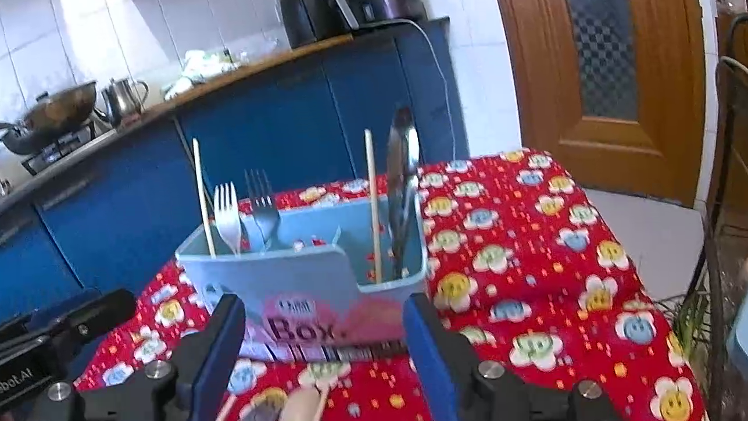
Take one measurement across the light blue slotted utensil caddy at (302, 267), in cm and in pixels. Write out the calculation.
Physical size ≈ 12.6 cm
Edges: (294, 208), (315, 360)
Apparent size = √((315 − 294)² + (360 − 208)²) = 153 px
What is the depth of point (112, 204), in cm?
68.5
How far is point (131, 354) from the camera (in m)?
0.338
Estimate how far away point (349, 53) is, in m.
1.053
